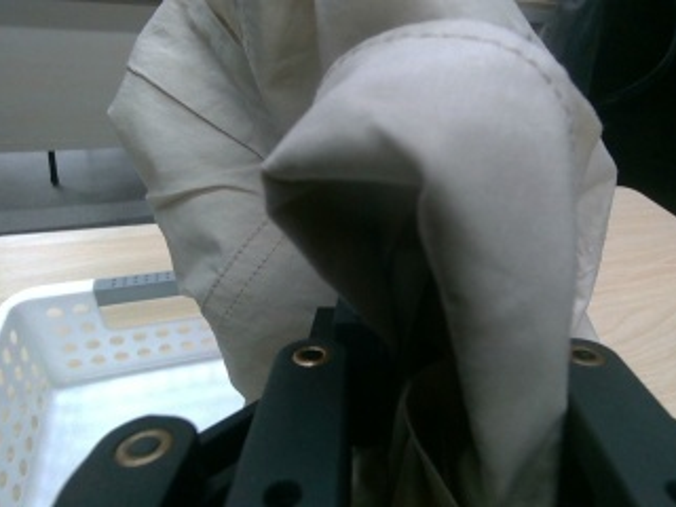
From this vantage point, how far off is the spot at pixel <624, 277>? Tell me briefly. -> 46 centimeters, roughly.
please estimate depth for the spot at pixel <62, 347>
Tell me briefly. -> Depth: 31 centimeters.
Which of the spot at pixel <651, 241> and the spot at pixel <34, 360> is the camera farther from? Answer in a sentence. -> My answer is the spot at pixel <651, 241>.
